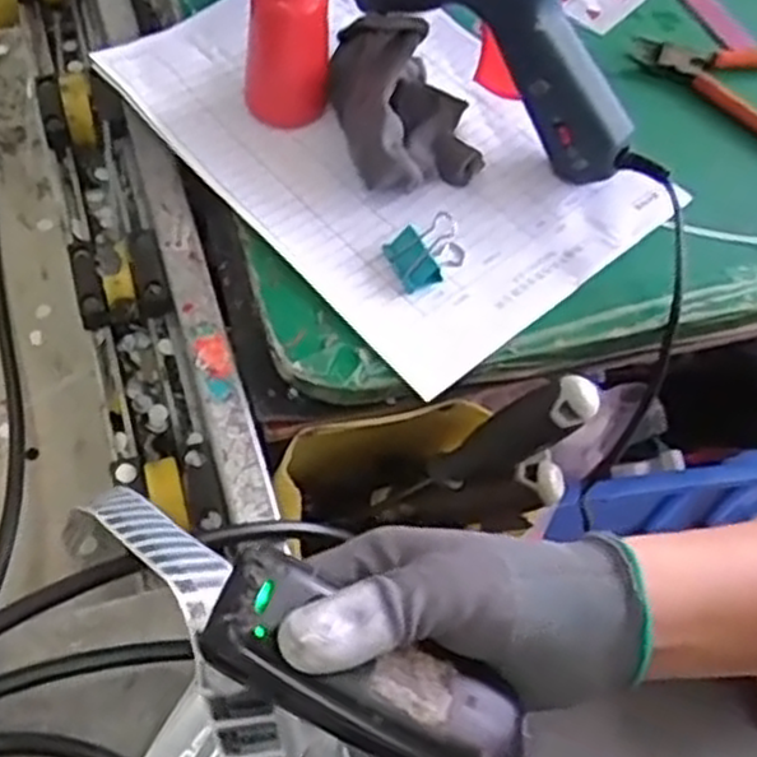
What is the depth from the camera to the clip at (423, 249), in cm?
48.4
